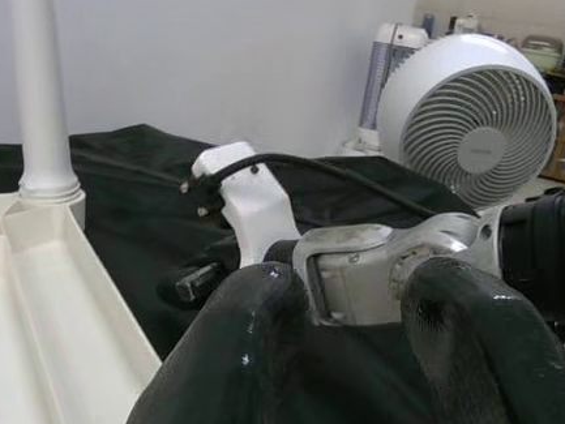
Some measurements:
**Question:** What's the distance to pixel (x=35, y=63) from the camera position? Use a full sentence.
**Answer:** Along the camera's viewing axis, pixel (x=35, y=63) is 40.8 cm out.

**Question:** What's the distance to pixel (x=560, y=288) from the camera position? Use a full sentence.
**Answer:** Along the camera's viewing axis, pixel (x=560, y=288) is 21.5 cm out.

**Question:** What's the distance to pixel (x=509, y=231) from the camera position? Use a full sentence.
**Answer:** Along the camera's viewing axis, pixel (x=509, y=231) is 23.1 cm out.

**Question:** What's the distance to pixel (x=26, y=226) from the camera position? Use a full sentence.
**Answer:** Along the camera's viewing axis, pixel (x=26, y=226) is 39.1 cm out.

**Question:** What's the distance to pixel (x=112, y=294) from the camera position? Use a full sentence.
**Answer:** Along the camera's viewing axis, pixel (x=112, y=294) is 31.7 cm out.

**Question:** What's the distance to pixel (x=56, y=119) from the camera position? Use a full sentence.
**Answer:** Along the camera's viewing axis, pixel (x=56, y=119) is 41.8 cm out.

